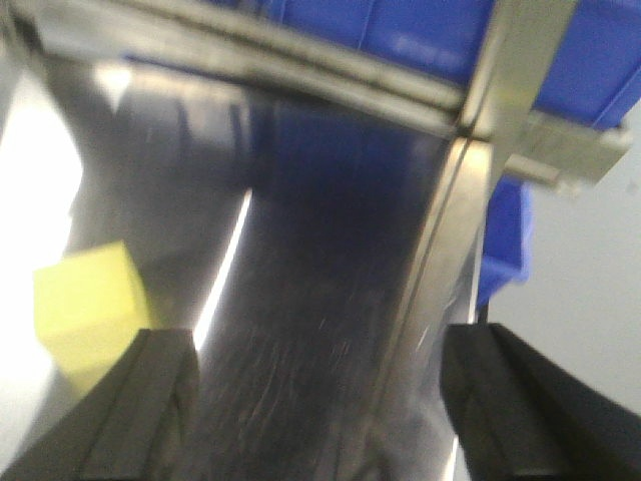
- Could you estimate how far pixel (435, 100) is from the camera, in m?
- Around 0.552 m.
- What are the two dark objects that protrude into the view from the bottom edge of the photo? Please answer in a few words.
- The gripper's fingers.
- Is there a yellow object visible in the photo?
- Yes, a yellow object is visible on the left side of the photo.
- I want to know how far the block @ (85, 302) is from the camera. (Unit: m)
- I'd estimate 0.302 m.
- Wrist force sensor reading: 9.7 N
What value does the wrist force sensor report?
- The wrist force sensor reports 9.7 N.
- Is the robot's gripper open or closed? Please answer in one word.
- Open.
